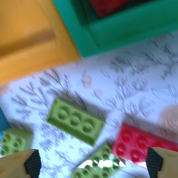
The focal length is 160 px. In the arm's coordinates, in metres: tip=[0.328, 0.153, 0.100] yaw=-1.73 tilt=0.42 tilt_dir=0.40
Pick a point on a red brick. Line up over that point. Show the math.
Red brick: at (142, 142)
Where the gripper would land: (110, 120)
Error right in the picture ~ 0.035 m
Error up in the picture ~ -0.016 m
Picture right, in the arm's axes = (cos(yaw), sin(yaw)) = (cos(-1.73), sin(-1.73)) = (-0.159, -0.987)
Picture up, in the arm's axes = (-sin(yaw), cos(yaw)) = (0.987, -0.159)
Move = error right * picture right + error up * picture up = 0.035 * (-0.159, -0.987) + (-0.016) * (0.987, -0.159) = (-0.021, -0.032) m
Target = tip + move = (0.328, 0.153) + (-0.021, -0.032) = (0.307, 0.121) m
Length of the move = sqrt((-0.021)**2 + (-0.032)**2) = 0.038 m
Lined up before moving (within 0.02 m)? 0.038 >= 0.02, so no
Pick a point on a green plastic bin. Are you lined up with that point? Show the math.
Green plastic bin: at (142, 24)
Where the gripper would land: (110, 120)
Error right in the picture ~ 0.031 m
Error up in the picture ~ 0.087 m
Picture right, in the arm's axes = (cos(yaw), sin(yaw)) = (cos(-1.73), sin(-1.73)) = (-0.159, -0.987)
Picture up, in the arm's axes = (-sin(yaw), cos(yaw)) = (0.987, -0.159)
Move = error right * picture right + error up * picture up = 0.031 * (-0.159, -0.987) + 0.087 * (0.987, -0.159) = (0.081, -0.044) m
Target = tip + move = (0.328, 0.153) + (0.081, -0.044) = (0.409, 0.109) m
Length of the move = sqrt(0.081**2 + (-0.044)**2) = 0.092 m
Lined up (within 0.02 m)? 0.092 >= 0.02, so no
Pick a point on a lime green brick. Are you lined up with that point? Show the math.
Lime green brick: at (75, 121)
Where the gripper would land: (110, 120)
Error right in the picture ~ -0.037 m
Error up in the picture ~ 0.000 m
Picture right, in the arm's axes = (cos(yaw), sin(yaw)) = (cos(-1.73), sin(-1.73)) = (-0.159, -0.987)
Picture up, in the arm's axes = (-sin(yaw), cos(yaw)) = (0.987, -0.159)
Move = error right * picture right + error up * picture up = -0.037 * (-0.159, -0.987) + 0.000 * (0.987, -0.159) = (0.006, 0.037) m
Target = tip + move = (0.328, 0.153) + (0.006, 0.037) = (0.334, 0.190) m
Length of the move = sqrt(0.006**2 + 0.037**2) = 0.037 m
Lined up (within 0.02 m)? 0.037 >= 0.02, so no
